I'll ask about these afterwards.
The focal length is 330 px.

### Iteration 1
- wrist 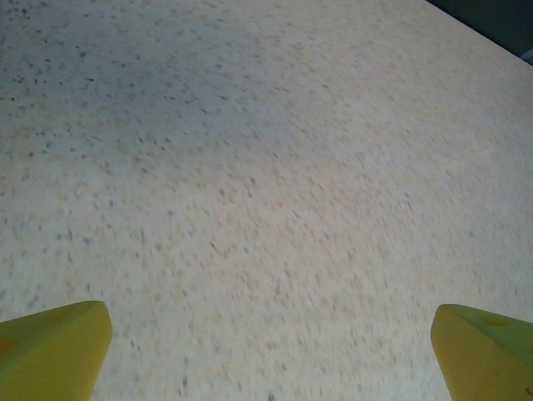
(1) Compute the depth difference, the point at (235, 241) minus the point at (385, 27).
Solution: -0.118 meters

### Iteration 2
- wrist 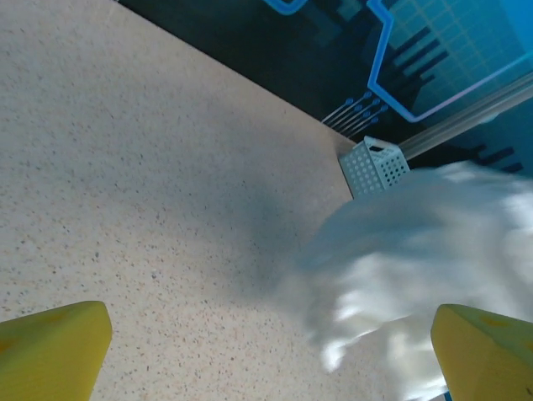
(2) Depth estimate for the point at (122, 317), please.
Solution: 0.323 meters
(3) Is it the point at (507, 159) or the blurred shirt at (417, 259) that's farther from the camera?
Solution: the point at (507, 159)
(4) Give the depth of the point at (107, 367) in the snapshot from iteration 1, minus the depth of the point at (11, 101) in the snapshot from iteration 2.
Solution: -0.152 meters

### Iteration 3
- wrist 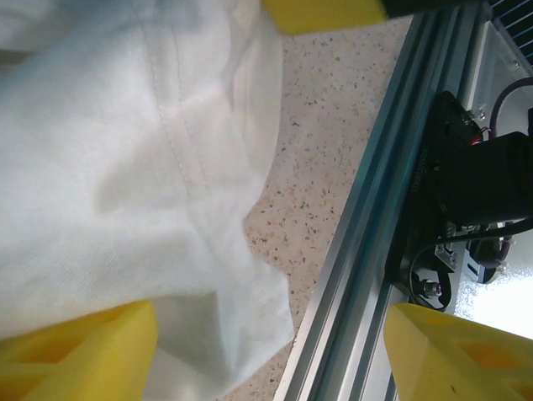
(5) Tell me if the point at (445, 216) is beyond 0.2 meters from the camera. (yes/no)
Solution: yes
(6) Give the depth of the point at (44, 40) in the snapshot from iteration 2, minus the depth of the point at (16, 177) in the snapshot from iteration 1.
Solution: 0.211 meters

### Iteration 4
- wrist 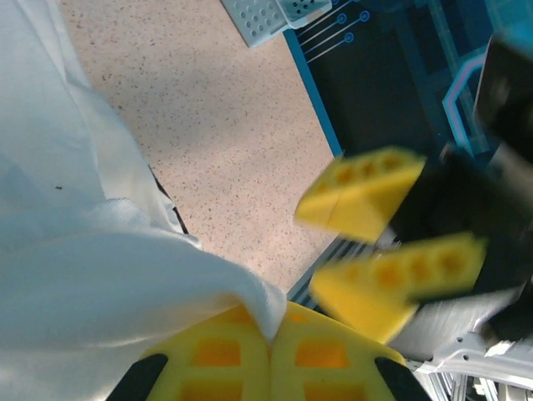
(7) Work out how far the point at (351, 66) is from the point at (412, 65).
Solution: 0.111 meters
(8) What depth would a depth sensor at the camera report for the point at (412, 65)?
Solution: 0.565 meters
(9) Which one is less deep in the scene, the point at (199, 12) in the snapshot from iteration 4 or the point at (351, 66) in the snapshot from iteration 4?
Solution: the point at (199, 12) in the snapshot from iteration 4
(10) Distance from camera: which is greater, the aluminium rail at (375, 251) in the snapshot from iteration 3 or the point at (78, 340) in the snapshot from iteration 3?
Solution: the aluminium rail at (375, 251) in the snapshot from iteration 3
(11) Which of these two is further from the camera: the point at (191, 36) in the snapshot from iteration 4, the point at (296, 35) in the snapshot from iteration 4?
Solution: the point at (296, 35) in the snapshot from iteration 4
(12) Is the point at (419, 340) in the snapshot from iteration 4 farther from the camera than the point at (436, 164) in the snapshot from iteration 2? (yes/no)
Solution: no
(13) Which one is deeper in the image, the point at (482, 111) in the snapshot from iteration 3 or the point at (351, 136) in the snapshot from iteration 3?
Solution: the point at (482, 111) in the snapshot from iteration 3
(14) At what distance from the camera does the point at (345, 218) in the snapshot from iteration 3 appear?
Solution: 0.215 meters
